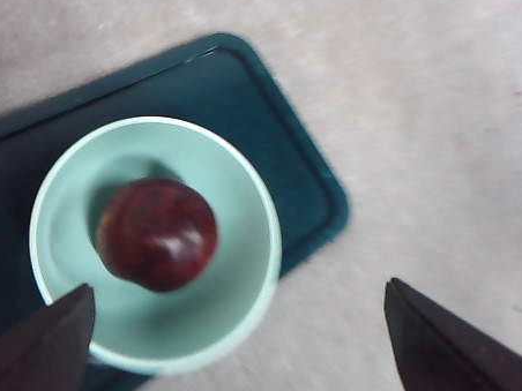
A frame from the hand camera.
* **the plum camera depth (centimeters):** 26
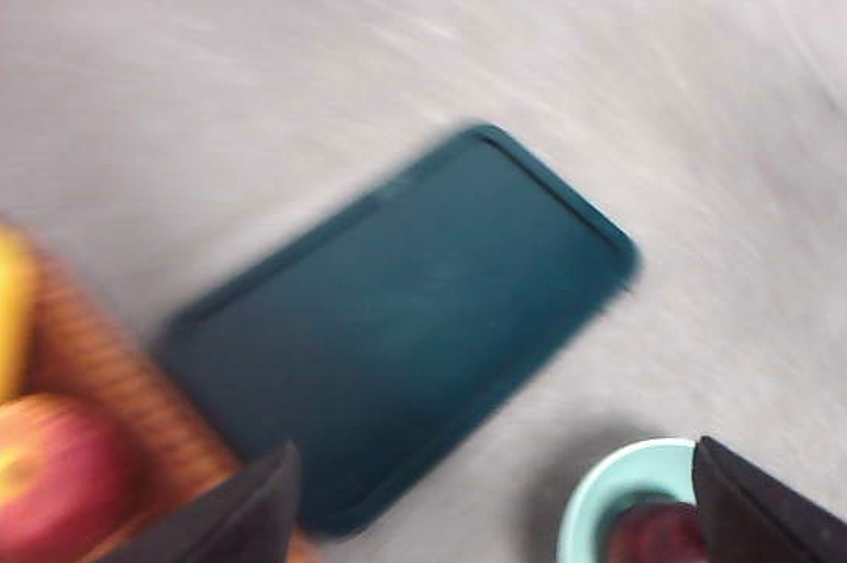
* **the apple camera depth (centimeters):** 29
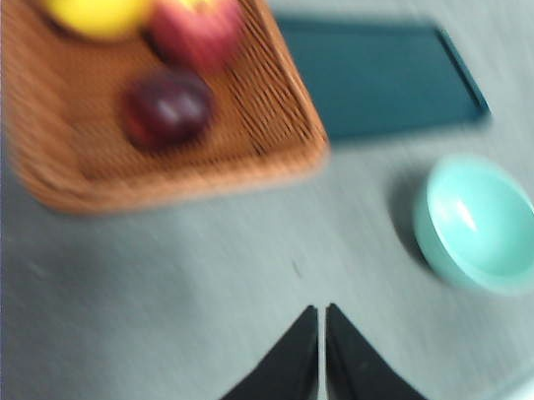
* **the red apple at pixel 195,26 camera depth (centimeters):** 32
